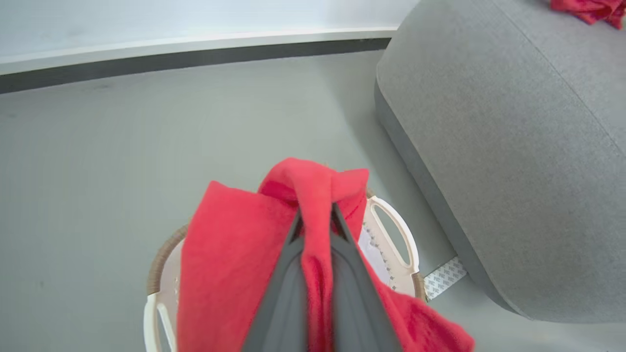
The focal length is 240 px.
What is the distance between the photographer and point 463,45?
13.13 inches

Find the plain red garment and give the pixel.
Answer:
(229,254)

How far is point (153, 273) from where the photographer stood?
0.234 metres

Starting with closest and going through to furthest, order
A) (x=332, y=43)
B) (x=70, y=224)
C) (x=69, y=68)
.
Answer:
(x=70, y=224) < (x=69, y=68) < (x=332, y=43)

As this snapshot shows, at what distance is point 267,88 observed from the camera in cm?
56.3

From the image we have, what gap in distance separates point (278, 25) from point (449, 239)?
59.2cm

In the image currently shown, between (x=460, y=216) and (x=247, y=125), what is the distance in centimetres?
44.9

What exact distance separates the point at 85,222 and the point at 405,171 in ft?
2.038

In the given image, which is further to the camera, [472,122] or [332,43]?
[332,43]

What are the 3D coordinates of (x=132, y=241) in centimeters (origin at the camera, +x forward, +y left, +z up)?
(37.3, 29.0, -8.8)

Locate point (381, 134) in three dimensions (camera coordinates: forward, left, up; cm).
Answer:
(59.4, -17.0, 13.1)

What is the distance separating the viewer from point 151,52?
0.460 m

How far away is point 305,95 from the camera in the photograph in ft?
1.913

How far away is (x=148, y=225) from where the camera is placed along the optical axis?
1.275ft

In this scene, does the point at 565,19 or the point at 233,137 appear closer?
the point at 565,19

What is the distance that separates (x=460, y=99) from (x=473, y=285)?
39.1 centimetres

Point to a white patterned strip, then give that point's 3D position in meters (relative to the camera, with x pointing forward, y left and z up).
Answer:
(445, 277), at (0.486, -0.273, -0.189)

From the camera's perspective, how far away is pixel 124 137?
43.3cm

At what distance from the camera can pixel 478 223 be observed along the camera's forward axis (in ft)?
1.254
